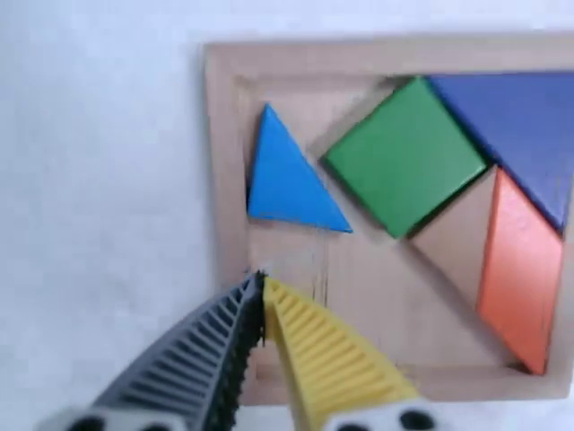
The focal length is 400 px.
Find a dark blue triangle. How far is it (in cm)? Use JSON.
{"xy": [520, 125], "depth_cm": 11.9}
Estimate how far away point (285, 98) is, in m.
0.122
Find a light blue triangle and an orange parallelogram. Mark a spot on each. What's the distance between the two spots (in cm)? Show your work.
Light blue triangle: pixel (285, 180), depth ≈ 12.5 cm
Orange parallelogram: pixel (517, 269), depth ≈ 13.0 cm
Difference across the image ≈ 7.9 cm
Depth difference = 13.0 - 12.5 = 0.5 cm
Distance = √(difference across the image² + depth difference²) = √(7.9² + 0.5²) = 7.9 cm
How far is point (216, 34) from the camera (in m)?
0.123
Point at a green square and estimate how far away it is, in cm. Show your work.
Pixel: (404, 153)
Edges: (358, 199), (453, 119)
Size in pixels = √((453 - 358)² + (199 - 119)²) = 124 px
Real size ≈ 3.6 cm
Distance = focal length × real size / size in pixels = 400 × 3.6 / 124 = 11.6 cm
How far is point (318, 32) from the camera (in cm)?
12.2
